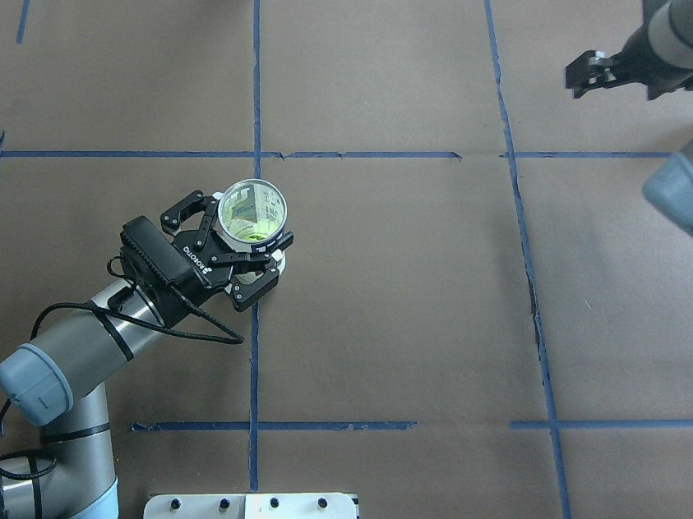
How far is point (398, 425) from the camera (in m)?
0.759
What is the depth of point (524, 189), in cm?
87.7
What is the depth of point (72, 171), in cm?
88.6
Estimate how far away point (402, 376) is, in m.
0.784
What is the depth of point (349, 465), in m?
0.739
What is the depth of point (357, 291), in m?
0.822
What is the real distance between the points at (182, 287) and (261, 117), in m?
0.462
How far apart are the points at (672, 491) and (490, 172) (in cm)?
48.1
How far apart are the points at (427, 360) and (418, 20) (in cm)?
57.4
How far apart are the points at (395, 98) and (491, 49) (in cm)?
19.5
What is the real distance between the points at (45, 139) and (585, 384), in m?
0.862
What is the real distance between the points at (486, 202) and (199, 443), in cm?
54.0
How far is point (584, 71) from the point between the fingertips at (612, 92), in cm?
11.9
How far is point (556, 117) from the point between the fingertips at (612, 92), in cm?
17.1
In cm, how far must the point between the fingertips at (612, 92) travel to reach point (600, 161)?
17.2
